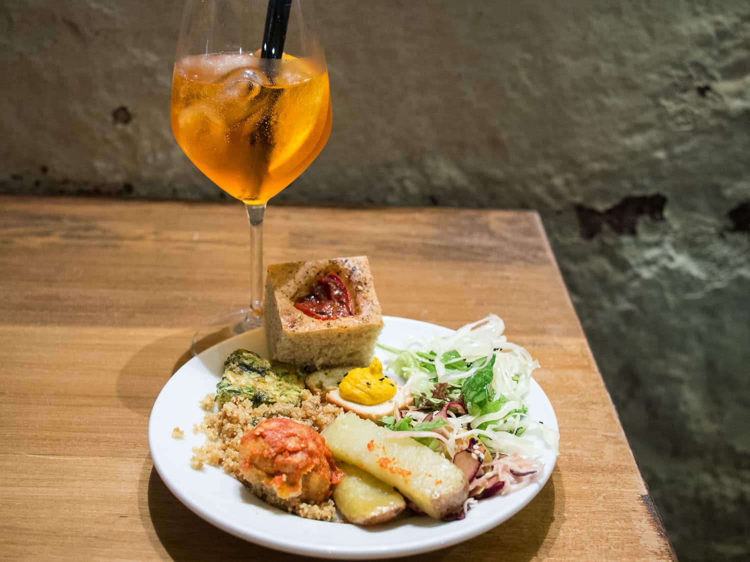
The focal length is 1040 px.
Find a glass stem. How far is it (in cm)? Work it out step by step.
Location: (256, 261)
Edges: (256, 205), (256, 322)
Span in the image = 322 − 205 = 117 px
True span ≈ 7.3 cm
Depth = focal length × true span / span in the image = 1040 × 7.3 / 117 = 64.9 cm
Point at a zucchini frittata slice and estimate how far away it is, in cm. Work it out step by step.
Location: (259, 380)
Edges: (223, 375), (304, 386)
Span in the image = √((304 − 223)² + (386 − 375)²) = 82 px
True span ≈ 4.5 cm
Depth = focal length × true span / span in the image = 1040 × 4.5 / 82 = 57.1 cm
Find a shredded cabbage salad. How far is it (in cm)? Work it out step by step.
Location: (472, 405)
Edges: (433, 339), (520, 486)
Span in the image = √((520 − 433)² + (486 − 339)²) = 171 px
True span ≈ 9.1 cm
Depth = focal length × true span / span in the image = 1040 × 9.1 / 171 = 55.3 cm
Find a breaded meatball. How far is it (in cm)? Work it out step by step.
Location: (288, 461)
Edges: (242, 437), (337, 483)
Span in the image = √((337 − 242)² + (483 − 437)²) = 106 px
True span ≈ 4.9 cm
Depth = focal length × true span / span in the image = 1040 × 4.9 / 106 = 48.1 cm
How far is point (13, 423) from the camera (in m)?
0.562
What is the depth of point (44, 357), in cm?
62.0
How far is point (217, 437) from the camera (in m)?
0.523
